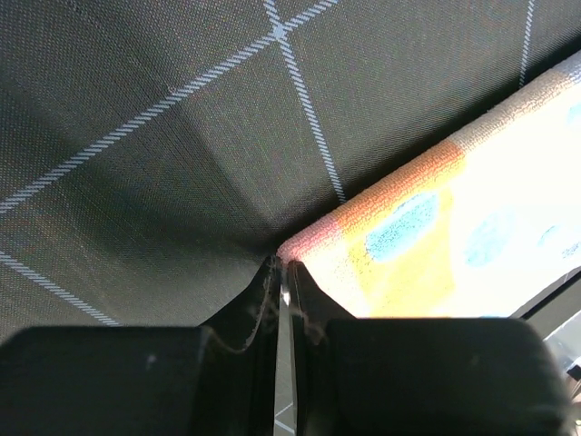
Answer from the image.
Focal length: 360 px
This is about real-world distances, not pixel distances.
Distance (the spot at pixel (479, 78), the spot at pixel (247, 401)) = 6 inches
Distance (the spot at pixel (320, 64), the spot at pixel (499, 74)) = 4 inches
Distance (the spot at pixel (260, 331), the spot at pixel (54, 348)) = 2 inches
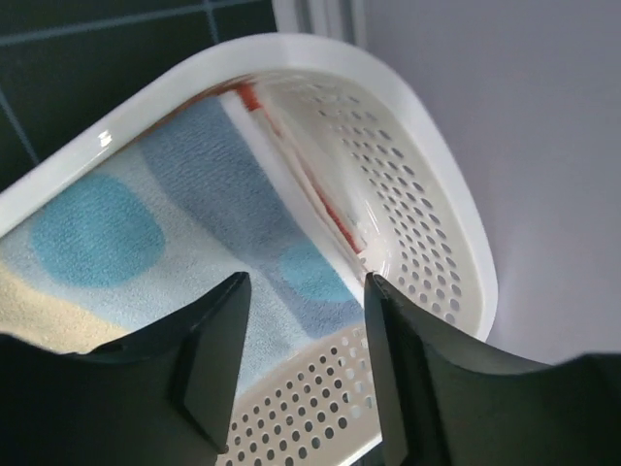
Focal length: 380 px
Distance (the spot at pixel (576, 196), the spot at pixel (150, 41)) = 8 inches
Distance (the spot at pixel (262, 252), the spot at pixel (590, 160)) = 5 inches
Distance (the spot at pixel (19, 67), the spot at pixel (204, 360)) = 7 inches
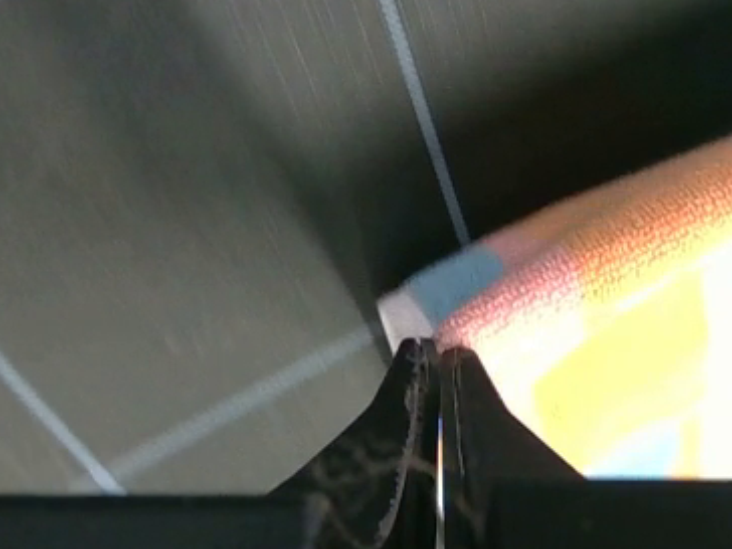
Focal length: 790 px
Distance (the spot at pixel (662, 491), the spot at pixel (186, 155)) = 6 inches
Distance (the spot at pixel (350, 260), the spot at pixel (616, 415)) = 4 inches
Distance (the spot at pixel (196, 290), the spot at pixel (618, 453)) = 6 inches
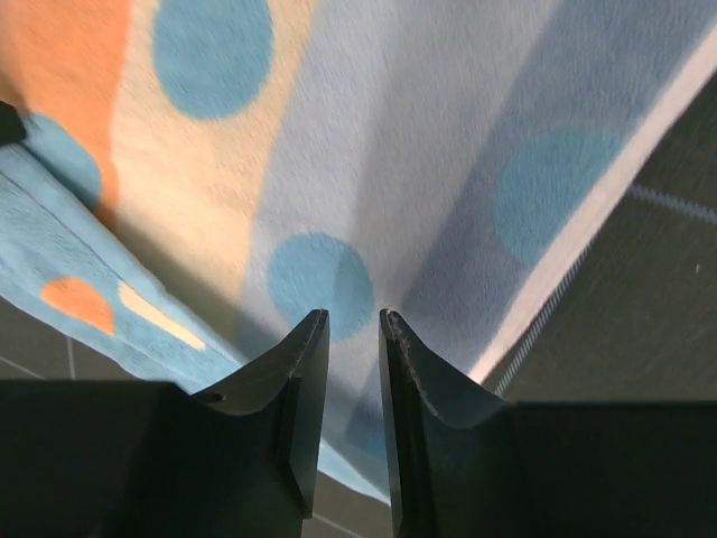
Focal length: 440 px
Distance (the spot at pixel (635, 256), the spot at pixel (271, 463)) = 5 inches
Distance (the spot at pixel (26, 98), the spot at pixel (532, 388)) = 9 inches
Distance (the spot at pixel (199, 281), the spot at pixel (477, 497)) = 7 inches
